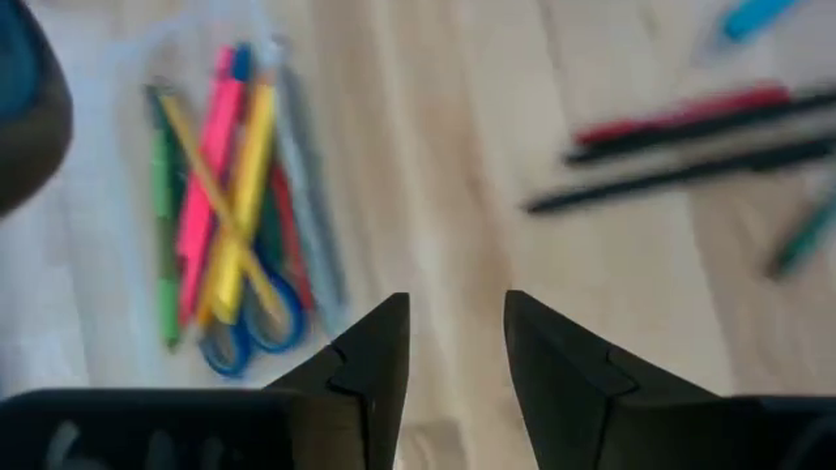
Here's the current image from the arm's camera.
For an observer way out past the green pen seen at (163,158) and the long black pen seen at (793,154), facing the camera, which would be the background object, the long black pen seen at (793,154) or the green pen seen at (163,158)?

the long black pen

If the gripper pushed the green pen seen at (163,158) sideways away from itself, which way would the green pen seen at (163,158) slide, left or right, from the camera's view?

left

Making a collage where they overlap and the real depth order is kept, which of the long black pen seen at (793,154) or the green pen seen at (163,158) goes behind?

the green pen

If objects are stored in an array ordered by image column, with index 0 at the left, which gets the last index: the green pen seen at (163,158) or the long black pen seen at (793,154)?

the long black pen

